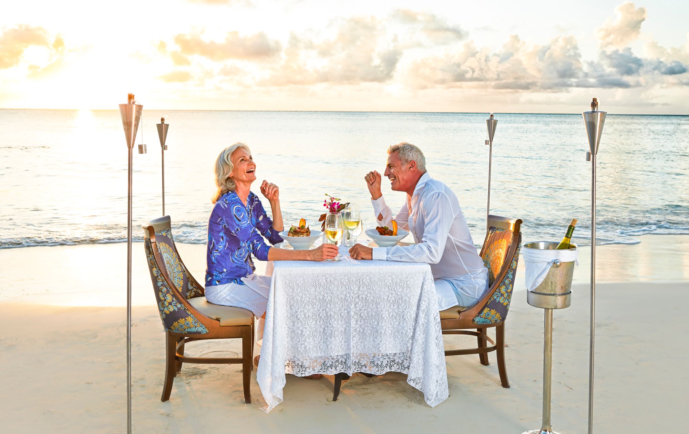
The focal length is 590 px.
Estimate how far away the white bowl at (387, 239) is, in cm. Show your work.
Endpoints: (364, 232), (409, 232)
Actual size ≈ 23.9 cm
Size in the image = 409 - 364 = 45 px
Depth = focal length · actual size / size in the image = 590 · 23.9 / 45 = 313.4 cm
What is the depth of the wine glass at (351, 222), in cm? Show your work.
Endpoints: (350, 204), (353, 245)
Actual size ≈ 22.4 cm
Size in the image = √((353 - 350)² + (245 - 204)²) = 41 px
Depth = focal length · actual size / size in the image = 590 · 22.4 / 41 = 322.3 cm
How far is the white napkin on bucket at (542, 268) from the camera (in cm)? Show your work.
Endpoints: (524, 264), (578, 264)
Actual size ≈ 22.2 cm
Size in the image = 578 - 524 = 54 px
Depth = focal length · actual size / size in the image = 590 · 22.2 / 54 = 242.6 cm
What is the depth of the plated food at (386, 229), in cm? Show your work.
Endpoints: (375, 227), (397, 227)
Actual size ≈ 12.0 cm
Size in the image = 397 - 375 = 22 px
Depth = focal length · actual size / size in the image = 590 · 12.0 / 22 = 321.8 cm
